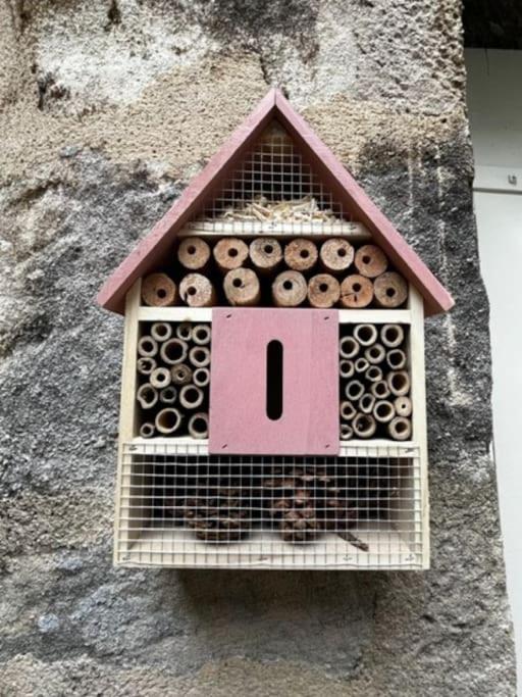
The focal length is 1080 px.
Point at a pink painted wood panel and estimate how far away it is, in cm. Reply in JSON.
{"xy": [297, 382], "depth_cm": 78.7}
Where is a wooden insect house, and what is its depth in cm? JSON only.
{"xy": [273, 367], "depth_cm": 85.4}
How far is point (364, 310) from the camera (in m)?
0.795
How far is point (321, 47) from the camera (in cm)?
101.2
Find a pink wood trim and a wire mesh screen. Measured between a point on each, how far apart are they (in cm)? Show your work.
Pink wood trim: at (365, 209), depth ≈ 79.0 cm
Wire mesh screen: at (269, 510), depth ≈ 80.8 cm
Gap across the image ≈ 23.4 cm
Depth gap = 80.8 - 79.0 = 1.8 cm
Straight-line distance = sqrt(gap across the image^2 + depth gap^2) = sqrt(23.4^2 + 1.8^2) = 23.5 cm
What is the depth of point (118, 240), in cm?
97.1
